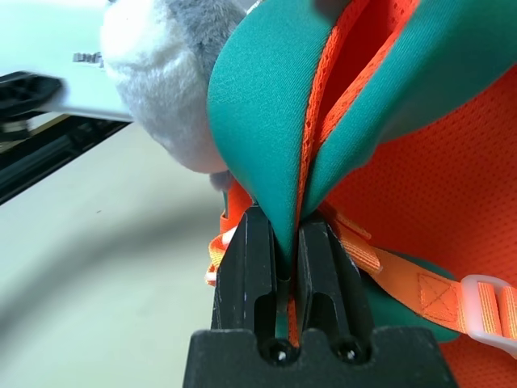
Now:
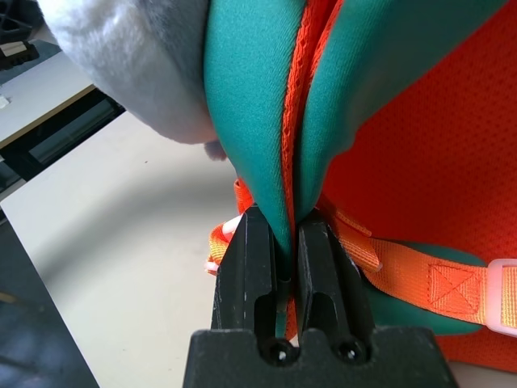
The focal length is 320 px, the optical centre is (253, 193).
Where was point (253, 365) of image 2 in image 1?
on the gripper
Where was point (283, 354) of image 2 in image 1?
on the gripper
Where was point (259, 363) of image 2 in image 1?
on the gripper
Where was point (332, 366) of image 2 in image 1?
on the gripper
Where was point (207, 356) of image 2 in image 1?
on the gripper
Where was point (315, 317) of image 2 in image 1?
on the gripper
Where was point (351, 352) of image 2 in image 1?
on the gripper
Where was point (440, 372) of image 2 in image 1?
on the gripper
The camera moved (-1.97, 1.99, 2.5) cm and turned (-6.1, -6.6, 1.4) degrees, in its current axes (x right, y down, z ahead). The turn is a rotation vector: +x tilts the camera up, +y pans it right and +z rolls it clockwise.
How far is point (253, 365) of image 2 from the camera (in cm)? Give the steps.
In image 1: it moves with the camera, so can't triangulate
Estimated depth ≈ 5.9 cm
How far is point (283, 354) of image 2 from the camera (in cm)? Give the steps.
In image 1: it moves with the camera, so can't triangulate
Estimated depth ≈ 6.4 cm
